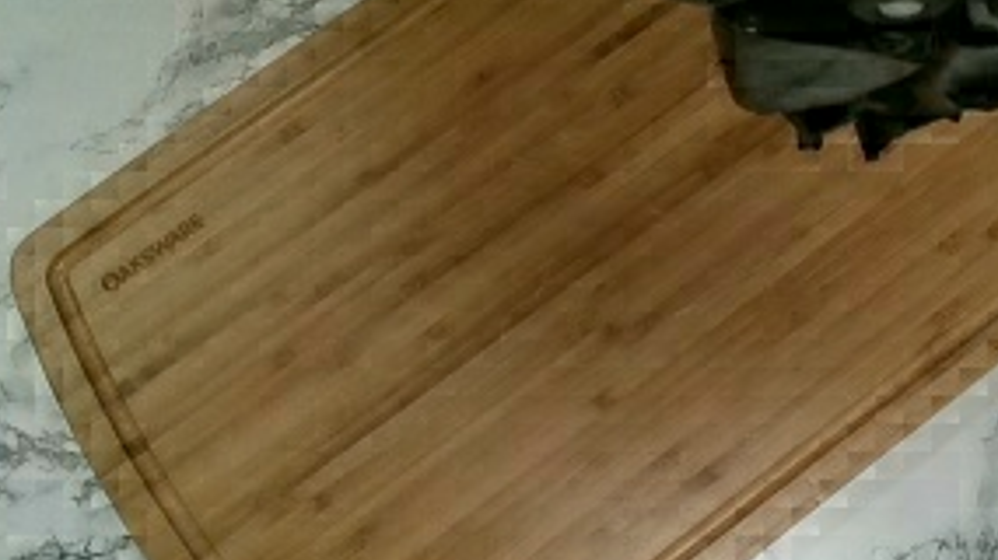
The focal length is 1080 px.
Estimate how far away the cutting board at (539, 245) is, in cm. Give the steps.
Real span ≈ 29.2 cm
Edge pixels: (360, 6), (763, 543)
Span in pixels = √((763 - 360)² + (543 - 6)²) = 671 px
Distance = focal length × real span / span in pixels = 1080 × 29.2 / 671 = 47.0 cm
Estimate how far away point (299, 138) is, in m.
0.471
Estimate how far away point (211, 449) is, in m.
0.449
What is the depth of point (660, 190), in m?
0.463
